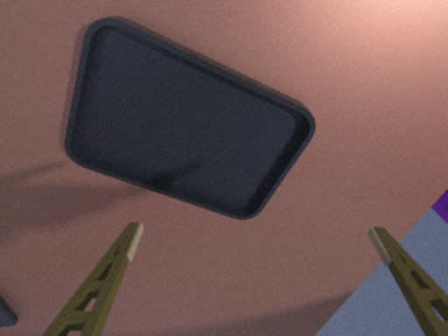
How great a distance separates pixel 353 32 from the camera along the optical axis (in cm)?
18.8

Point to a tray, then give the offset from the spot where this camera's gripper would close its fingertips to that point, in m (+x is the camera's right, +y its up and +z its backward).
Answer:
(180, 122), offset (-0.047, 0.062, -0.093)

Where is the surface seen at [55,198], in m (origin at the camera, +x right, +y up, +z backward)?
(-0.154, -0.028, -0.257)

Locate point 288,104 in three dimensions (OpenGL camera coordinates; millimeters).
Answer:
(45, 45, -198)

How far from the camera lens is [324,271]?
12.61 inches

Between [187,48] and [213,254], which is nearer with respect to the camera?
[187,48]

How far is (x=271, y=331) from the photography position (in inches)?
15.18

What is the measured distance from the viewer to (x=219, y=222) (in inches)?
10.91

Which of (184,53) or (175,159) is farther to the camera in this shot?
(175,159)

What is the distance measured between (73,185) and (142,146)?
78mm

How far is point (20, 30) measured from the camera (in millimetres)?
184

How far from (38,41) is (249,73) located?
143mm

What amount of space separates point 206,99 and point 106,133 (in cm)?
8.3

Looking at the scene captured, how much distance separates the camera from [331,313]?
0.366 m

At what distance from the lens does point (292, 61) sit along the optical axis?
0.648 feet

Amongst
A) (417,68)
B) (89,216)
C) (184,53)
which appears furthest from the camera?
(89,216)

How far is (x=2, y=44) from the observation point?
0.188m

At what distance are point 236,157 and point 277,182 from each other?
0.039 metres
